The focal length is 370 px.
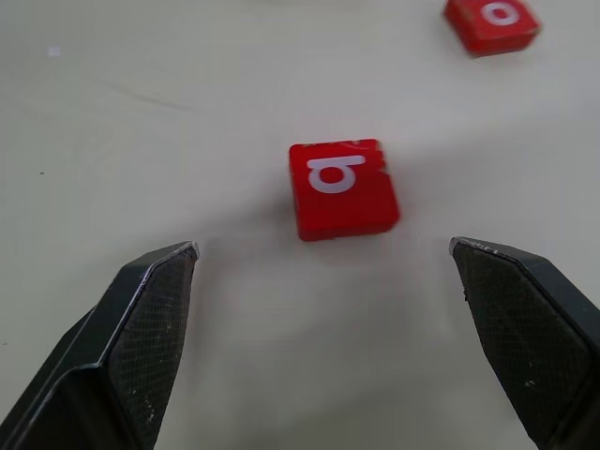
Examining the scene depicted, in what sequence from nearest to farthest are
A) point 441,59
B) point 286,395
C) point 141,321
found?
point 141,321, point 286,395, point 441,59

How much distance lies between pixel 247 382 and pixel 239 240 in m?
0.039

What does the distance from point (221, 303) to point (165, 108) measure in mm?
71

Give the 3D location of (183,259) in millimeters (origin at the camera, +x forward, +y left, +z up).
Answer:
(91, 28, -9)

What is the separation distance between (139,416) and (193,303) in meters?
0.038

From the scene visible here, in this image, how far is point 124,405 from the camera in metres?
0.059

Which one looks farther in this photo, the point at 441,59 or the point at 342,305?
the point at 441,59

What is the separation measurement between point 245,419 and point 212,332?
0.89 inches

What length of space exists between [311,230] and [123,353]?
0.057 m

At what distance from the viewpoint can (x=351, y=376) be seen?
0.309 feet

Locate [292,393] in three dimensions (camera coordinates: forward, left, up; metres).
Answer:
(0.093, 0.001, -0.042)

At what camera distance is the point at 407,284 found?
4.14 inches

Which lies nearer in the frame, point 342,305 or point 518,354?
point 518,354

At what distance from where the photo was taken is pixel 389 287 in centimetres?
10.5

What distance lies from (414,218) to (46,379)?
9.9 centimetres

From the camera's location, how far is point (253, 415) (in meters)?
0.089

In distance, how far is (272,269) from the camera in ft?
0.348

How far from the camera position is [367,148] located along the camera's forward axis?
0.374 ft

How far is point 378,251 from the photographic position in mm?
110

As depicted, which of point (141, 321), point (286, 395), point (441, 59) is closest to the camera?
point (141, 321)

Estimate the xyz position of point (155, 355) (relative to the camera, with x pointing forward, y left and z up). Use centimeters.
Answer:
(7.1, 2.7, -2.5)

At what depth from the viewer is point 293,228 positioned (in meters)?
0.111

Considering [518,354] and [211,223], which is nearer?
[518,354]
